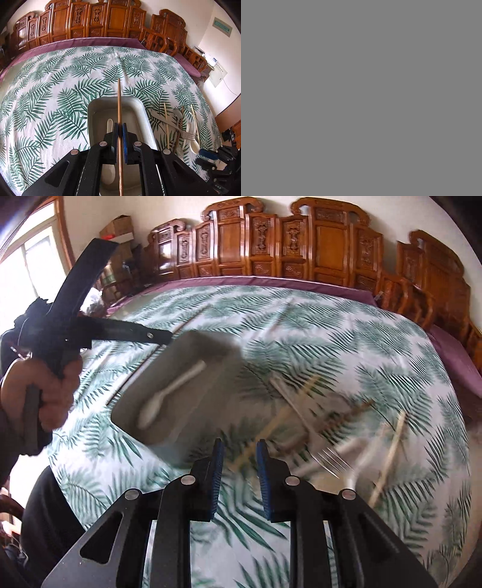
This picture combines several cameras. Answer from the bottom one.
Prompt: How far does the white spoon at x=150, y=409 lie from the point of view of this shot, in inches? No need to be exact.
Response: The depth is 10 inches.

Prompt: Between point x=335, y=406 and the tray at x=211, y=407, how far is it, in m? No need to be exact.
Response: 0.17 metres

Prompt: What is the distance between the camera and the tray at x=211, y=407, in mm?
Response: That's 233 millimetres.

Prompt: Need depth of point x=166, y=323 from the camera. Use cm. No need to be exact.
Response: 47 centimetres.

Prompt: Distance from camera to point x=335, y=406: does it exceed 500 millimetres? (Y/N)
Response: N

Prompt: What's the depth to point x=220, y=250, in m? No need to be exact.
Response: Approximately 1.06 metres.

